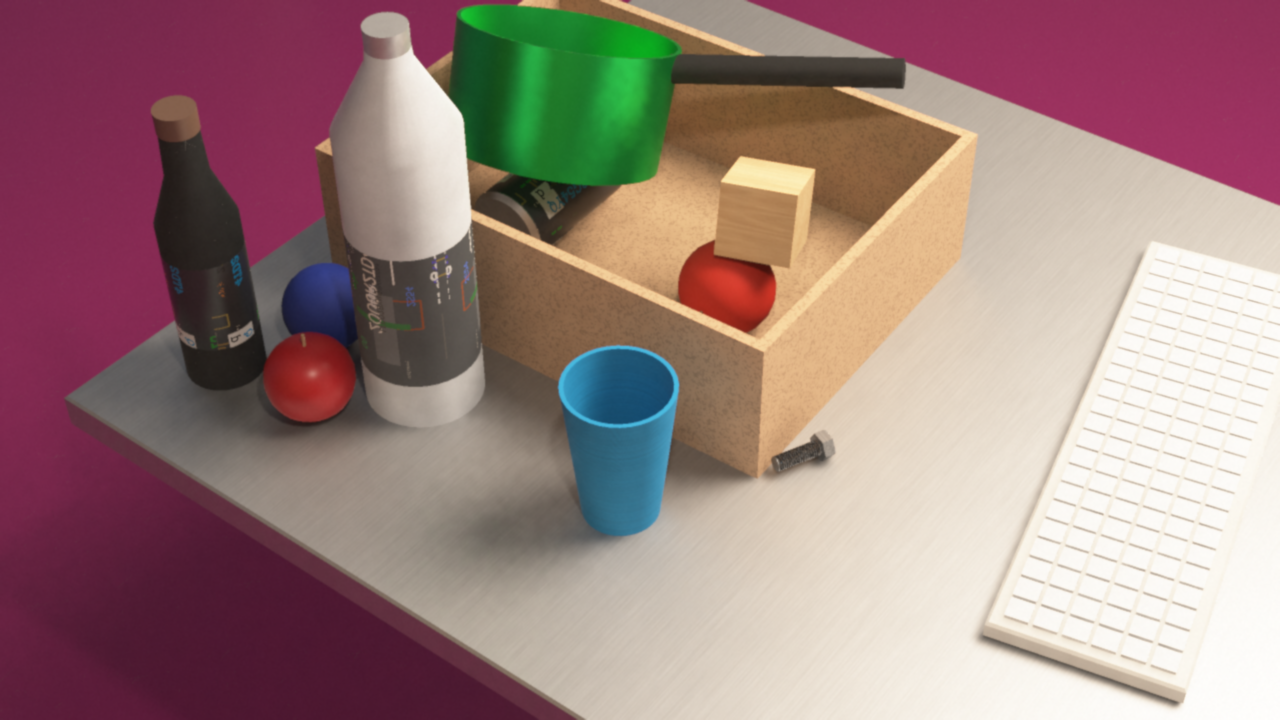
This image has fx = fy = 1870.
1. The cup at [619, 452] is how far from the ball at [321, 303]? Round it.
Around 1 ft.
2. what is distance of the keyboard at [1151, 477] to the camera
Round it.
Around 4 ft.
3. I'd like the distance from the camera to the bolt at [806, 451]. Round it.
Around 4 ft.
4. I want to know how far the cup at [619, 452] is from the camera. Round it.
Around 4 ft.
